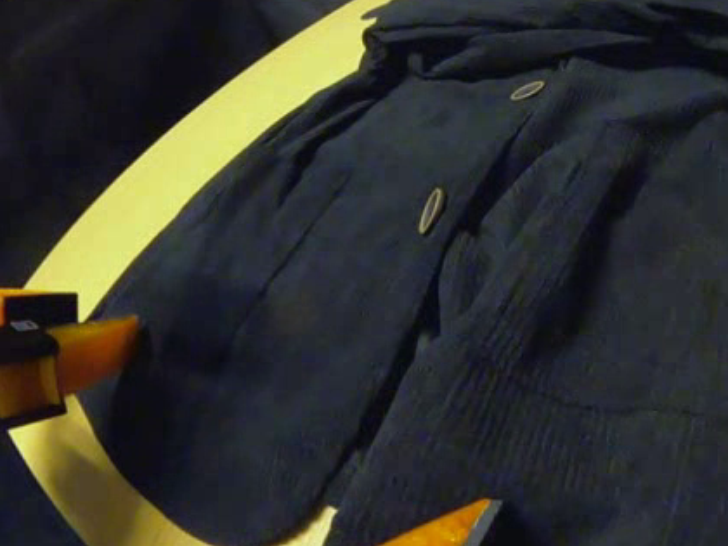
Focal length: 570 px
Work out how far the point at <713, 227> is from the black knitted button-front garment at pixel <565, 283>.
About 6.4 centimetres.

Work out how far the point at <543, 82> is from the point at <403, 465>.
About 24.9 centimetres.

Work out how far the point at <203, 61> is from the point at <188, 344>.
About 100.6 centimetres.

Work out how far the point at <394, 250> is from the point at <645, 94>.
About 16.4 centimetres.

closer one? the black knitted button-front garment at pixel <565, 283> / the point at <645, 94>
Closer: the black knitted button-front garment at pixel <565, 283>

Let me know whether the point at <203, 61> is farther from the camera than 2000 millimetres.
no

